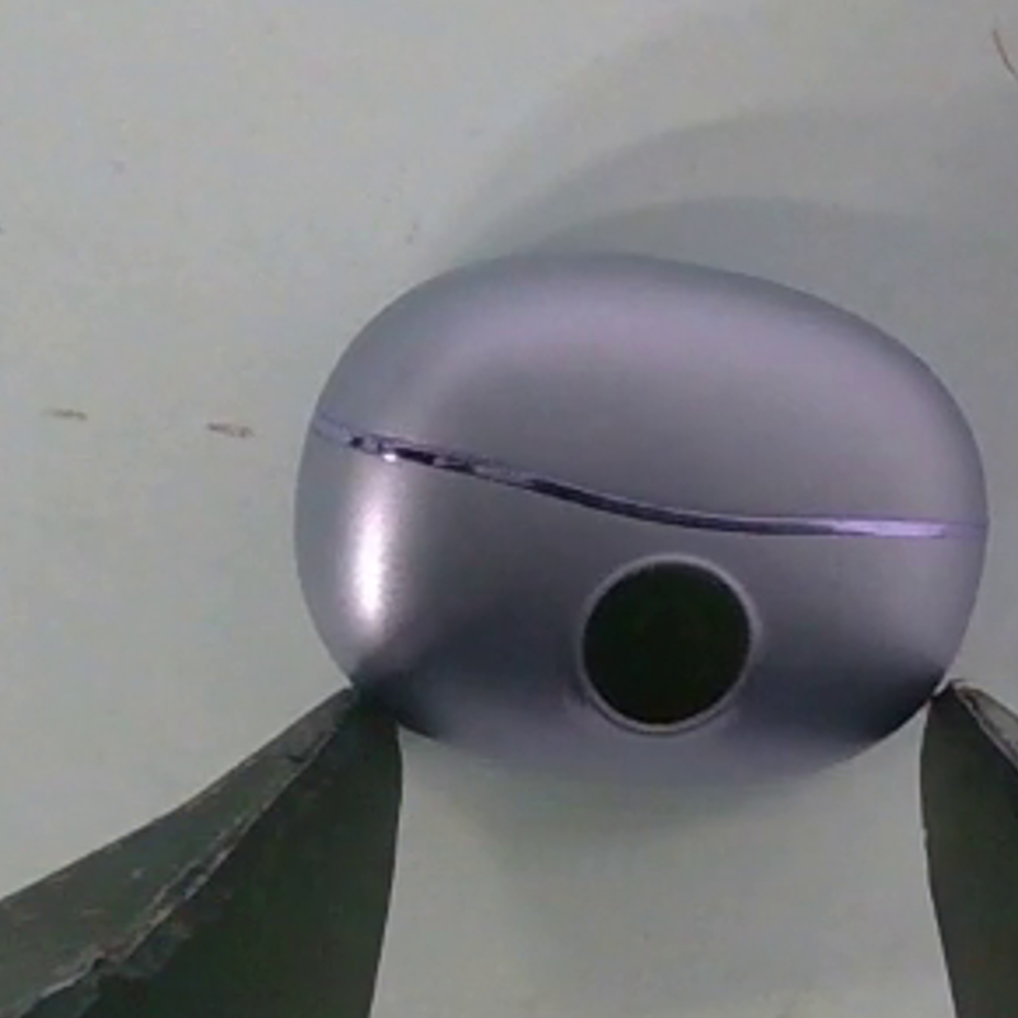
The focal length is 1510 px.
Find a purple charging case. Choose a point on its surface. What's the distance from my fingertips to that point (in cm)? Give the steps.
Where the fingertips would meet: pixel (658, 718), depth ≈ 14.9 cm
Purple charging case: pixel (645, 557), depth ≈ 12.9 cm
Ahead = object depth - fingertip depth = 12.9 - 14.9 = -2.0 cm
Right of the fingertips ≈ -0.1 cm
Down from the fingertips ≈ -1.6 cm
Distance = sqrt(ahead^2 + right^2 + down^2) = sqrt((-2.0)^2 + (-0.1)^2 + (-1.6)^2) = 2.6 cm
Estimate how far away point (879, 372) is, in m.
0.14
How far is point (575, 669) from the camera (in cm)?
13.0
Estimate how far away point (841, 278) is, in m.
0.15
